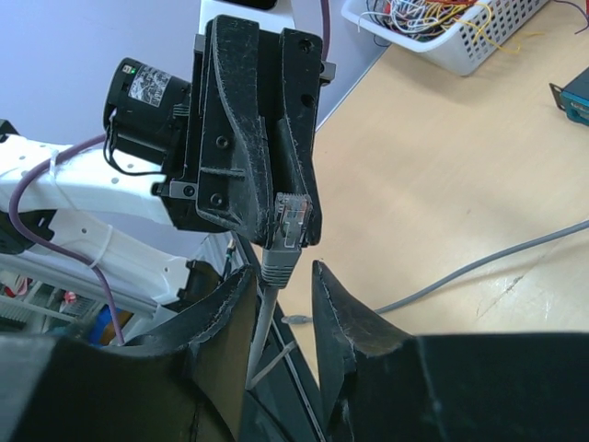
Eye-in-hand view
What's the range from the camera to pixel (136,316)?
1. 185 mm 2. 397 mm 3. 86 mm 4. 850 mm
4.
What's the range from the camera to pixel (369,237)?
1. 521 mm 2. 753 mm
1.
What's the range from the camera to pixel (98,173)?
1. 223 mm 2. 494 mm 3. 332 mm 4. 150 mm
3.
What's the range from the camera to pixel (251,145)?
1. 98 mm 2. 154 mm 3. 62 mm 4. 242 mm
2.
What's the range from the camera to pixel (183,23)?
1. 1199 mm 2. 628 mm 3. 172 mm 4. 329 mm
2.
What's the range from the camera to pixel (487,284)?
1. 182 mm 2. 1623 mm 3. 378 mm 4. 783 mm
3.
